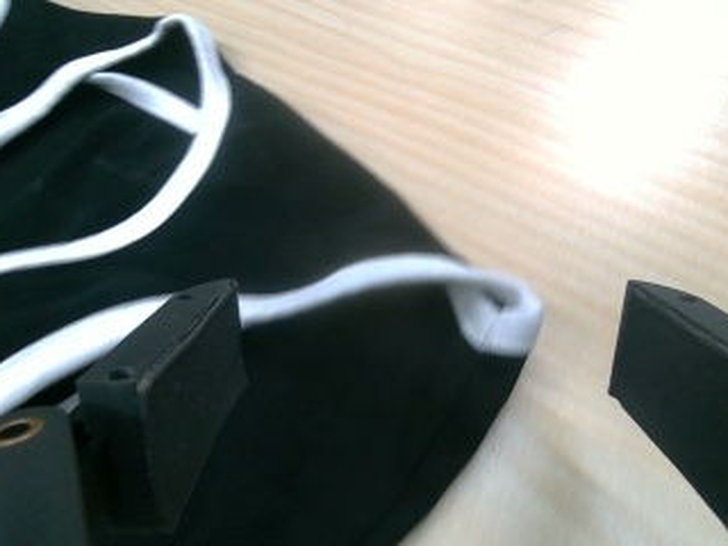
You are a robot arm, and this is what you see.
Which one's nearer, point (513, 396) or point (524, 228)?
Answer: point (513, 396)
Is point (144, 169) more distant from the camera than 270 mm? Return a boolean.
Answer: false
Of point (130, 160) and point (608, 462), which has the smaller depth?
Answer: point (608, 462)
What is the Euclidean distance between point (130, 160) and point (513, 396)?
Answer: 170 mm
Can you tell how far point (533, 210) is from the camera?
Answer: 168 mm
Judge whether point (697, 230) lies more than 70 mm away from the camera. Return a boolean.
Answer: true
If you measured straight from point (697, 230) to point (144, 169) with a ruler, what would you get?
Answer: 201 mm
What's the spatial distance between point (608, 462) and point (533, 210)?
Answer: 83 mm
